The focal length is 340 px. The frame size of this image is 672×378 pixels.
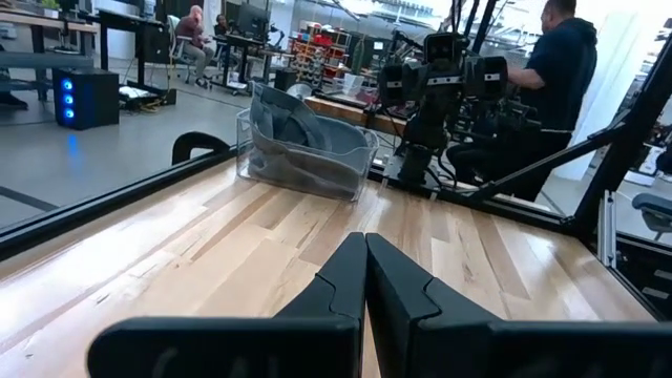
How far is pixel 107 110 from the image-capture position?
10.687 feet

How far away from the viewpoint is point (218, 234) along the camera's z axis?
432 millimetres

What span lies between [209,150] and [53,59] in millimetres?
3358

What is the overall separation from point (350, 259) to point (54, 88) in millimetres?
3885

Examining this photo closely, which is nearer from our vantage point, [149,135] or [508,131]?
[508,131]

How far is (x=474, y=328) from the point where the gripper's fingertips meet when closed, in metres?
0.072

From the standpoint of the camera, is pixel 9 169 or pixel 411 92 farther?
pixel 9 169

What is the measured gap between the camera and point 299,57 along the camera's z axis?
4150 mm

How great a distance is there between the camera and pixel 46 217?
35.9cm

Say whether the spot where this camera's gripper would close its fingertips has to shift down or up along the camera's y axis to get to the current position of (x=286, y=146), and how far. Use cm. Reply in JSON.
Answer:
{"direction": "up", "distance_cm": 9.8}

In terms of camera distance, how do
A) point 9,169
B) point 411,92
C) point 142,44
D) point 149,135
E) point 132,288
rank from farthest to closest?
point 142,44, point 149,135, point 9,169, point 411,92, point 132,288

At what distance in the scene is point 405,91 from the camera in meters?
0.547

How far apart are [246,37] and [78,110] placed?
7.804 feet

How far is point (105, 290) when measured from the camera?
1.003ft

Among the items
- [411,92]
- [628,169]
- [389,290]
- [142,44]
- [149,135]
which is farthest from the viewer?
[142,44]

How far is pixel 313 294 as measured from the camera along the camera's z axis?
66 millimetres

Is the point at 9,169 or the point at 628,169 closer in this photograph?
the point at 628,169

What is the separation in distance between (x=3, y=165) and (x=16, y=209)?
662mm

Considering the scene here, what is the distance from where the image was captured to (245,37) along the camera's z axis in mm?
4603

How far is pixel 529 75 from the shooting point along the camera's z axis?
163.4 cm

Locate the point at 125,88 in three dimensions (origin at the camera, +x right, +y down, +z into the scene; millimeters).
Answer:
(-2527, -1230, 3992)

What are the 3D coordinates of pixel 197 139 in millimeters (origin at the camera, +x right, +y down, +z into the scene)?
(-267, -101, 643)

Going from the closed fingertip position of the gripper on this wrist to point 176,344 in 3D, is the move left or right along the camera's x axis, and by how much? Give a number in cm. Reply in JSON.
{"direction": "left", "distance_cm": 2.6}

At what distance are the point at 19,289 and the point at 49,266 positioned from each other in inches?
1.33

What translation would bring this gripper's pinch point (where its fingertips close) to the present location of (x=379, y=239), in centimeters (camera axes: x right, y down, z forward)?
(0.2, -0.5, -1.2)

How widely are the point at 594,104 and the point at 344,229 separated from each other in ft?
15.317

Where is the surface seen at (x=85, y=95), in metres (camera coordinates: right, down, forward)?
(-2.259, -0.870, 3.002)
